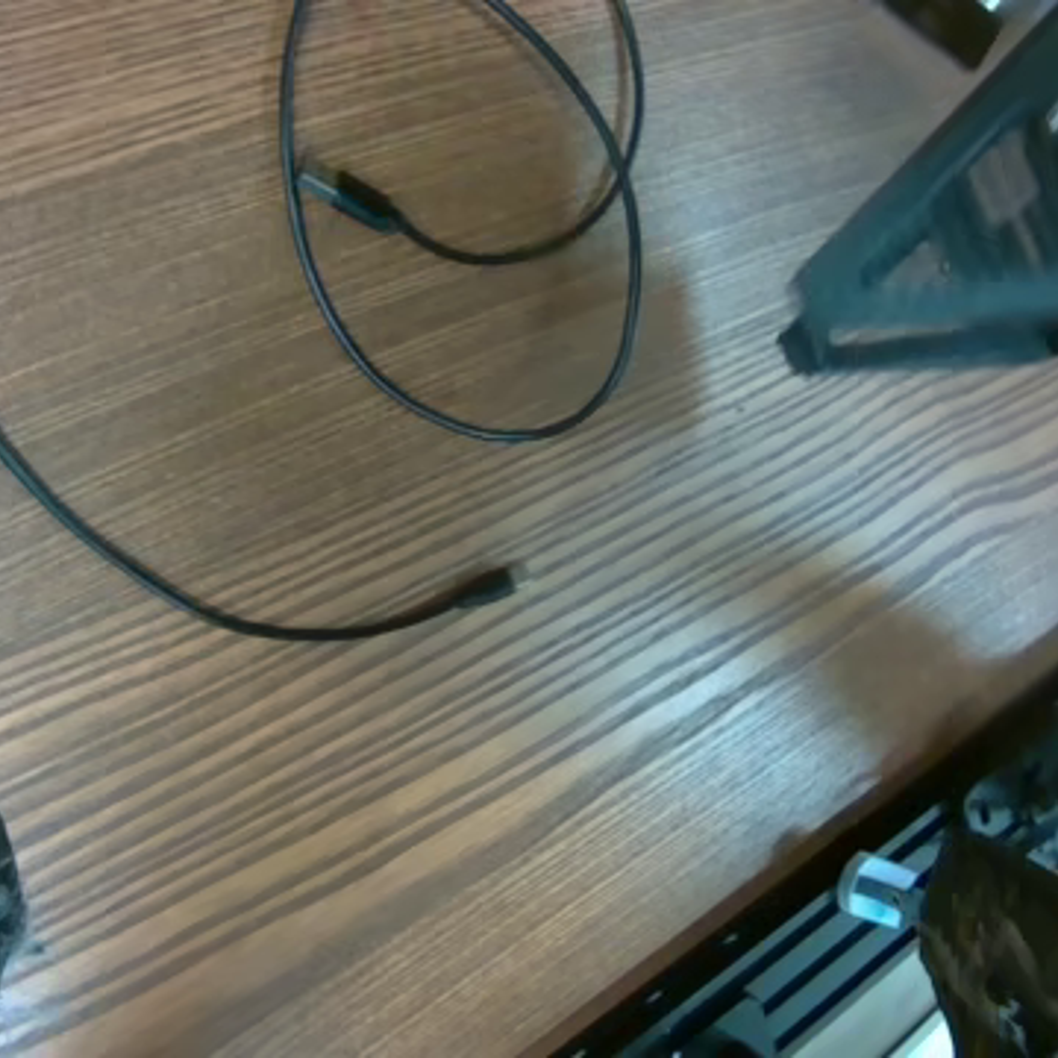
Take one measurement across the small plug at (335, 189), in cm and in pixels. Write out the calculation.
Real size ≈ 3.4 cm
Edges: (300, 172), (398, 221)
Size in the image = √((398 − 300)² + (221 − 172)²) = 110 px
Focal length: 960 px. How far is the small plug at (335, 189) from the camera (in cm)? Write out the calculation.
Depth = focal length × real size / size in the image = 960 × 3.4 / 110 = 29.7 cm
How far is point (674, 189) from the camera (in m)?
0.36
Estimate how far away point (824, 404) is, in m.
0.40
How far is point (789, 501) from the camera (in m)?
0.40
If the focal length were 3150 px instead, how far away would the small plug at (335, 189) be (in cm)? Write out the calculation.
Depth = focal length × real size / size in the image = 3150 × 3.4 / 110 = 97.4 cm
